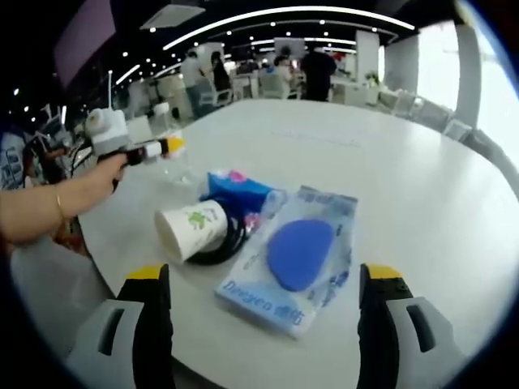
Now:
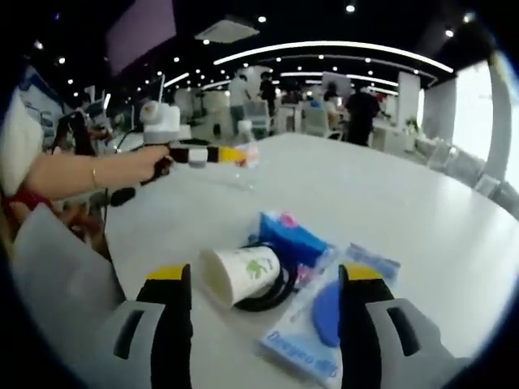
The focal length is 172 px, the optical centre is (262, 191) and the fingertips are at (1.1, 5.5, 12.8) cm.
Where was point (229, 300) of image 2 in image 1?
[179, 256]
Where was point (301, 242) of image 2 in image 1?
[246, 191]
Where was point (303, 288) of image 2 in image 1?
[253, 234]
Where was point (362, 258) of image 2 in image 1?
[315, 198]
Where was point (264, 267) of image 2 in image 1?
[208, 217]
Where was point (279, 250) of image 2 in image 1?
[227, 203]
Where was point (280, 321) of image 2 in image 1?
[233, 269]
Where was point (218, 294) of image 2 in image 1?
[172, 252]
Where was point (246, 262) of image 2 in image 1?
[189, 214]
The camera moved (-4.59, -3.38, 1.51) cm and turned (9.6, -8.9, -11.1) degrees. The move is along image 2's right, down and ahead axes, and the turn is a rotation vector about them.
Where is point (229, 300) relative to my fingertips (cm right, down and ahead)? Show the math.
Match in image 1: (179, 256)
Lens distortion: too large to triangulate
Estimated depth ~ 15.3 cm
Right of the camera ~ -3.6 cm
Down from the camera ~ 11.5 cm
From the fingertips = (right, down, depth) - fingertips = (-3.6, 11.5, 15.3) - (1.1, 5.5, 12.8) = (-4.7, 6.0, 2.5) cm
Between the fingers? no
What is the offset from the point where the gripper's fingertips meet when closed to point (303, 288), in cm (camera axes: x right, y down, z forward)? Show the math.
Match in image 1: (253, 234)
Lens distortion: too large to triangulate
Estimated depth ~ 19.7 cm
Right of the camera ~ 5.4 cm
Down from the camera ~ 12.8 cm
From the fingertips = (right, down, depth) - fingertips = (5.4, 12.8, 19.7) - (1.1, 5.5, 12.8) = (4.3, 7.3, 6.9) cm
Between the fingers? no
